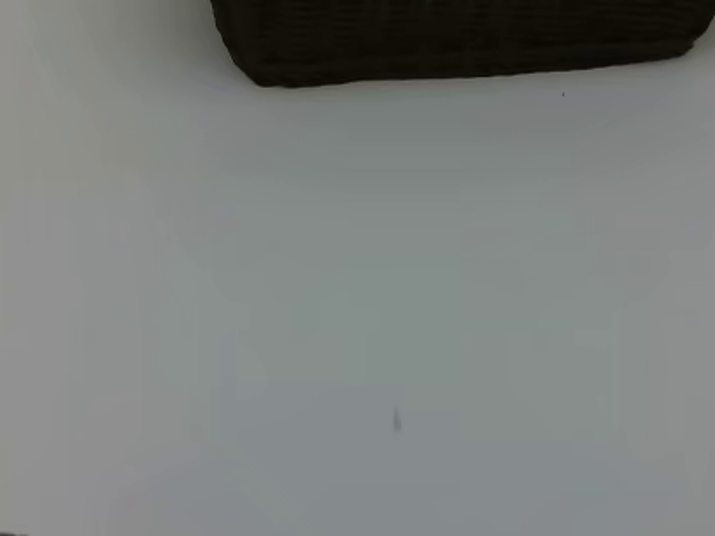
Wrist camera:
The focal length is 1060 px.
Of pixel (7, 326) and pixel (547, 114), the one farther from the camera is pixel (547, 114).
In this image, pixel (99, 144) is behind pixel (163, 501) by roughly 11 cm.
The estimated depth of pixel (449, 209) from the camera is 48 cm.
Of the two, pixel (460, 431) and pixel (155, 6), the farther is pixel (155, 6).
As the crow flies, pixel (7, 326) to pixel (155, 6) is 21 cm.
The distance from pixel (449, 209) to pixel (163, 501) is 18 cm.
